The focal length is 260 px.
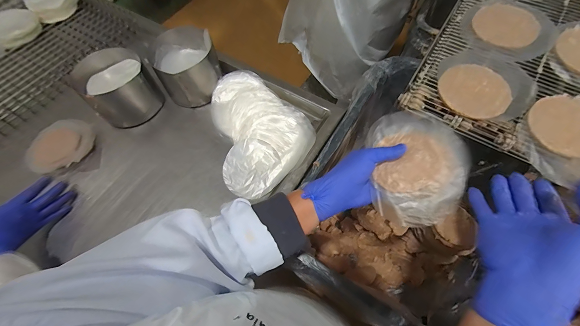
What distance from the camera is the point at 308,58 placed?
3.612 feet

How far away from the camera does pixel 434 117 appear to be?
35.5 centimetres

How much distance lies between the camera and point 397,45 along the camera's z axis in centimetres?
95.8

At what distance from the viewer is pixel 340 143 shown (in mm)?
531

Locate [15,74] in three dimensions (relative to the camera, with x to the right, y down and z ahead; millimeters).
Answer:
(-697, -225, 672)

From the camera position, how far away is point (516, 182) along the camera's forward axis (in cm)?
30.1

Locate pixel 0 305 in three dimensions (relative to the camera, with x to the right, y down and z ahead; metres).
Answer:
(-0.184, 0.091, 0.169)

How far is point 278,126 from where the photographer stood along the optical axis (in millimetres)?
552

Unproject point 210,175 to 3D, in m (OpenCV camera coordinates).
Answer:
(-0.165, 0.026, 0.551)

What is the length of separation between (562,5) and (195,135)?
67.2 cm

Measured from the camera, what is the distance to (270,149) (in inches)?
21.37

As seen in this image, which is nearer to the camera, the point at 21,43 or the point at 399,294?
the point at 399,294

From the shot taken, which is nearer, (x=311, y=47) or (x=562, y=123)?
(x=562, y=123)

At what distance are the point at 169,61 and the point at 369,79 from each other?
463 millimetres

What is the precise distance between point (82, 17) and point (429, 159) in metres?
1.037

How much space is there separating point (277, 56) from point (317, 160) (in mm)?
1666

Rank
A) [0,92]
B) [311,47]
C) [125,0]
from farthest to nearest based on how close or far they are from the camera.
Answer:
[125,0], [311,47], [0,92]

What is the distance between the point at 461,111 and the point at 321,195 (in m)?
0.211

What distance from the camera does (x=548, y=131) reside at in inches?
12.66

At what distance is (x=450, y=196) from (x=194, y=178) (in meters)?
0.454

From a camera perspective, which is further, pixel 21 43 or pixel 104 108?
pixel 21 43

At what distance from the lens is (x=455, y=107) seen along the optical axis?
344mm

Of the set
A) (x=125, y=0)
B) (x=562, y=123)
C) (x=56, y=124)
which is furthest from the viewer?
(x=125, y=0)
